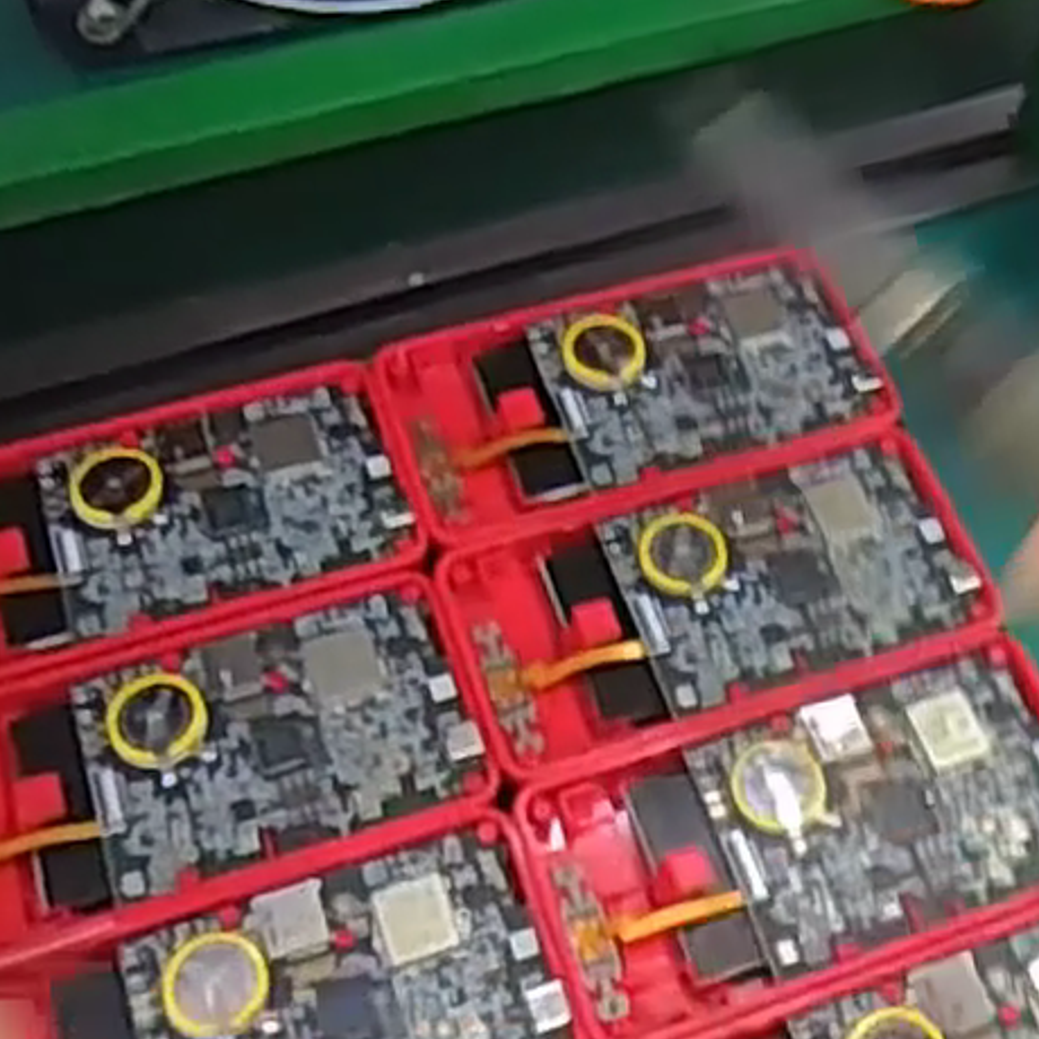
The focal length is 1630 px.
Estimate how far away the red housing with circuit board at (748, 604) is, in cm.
38.0
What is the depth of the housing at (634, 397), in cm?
41.2
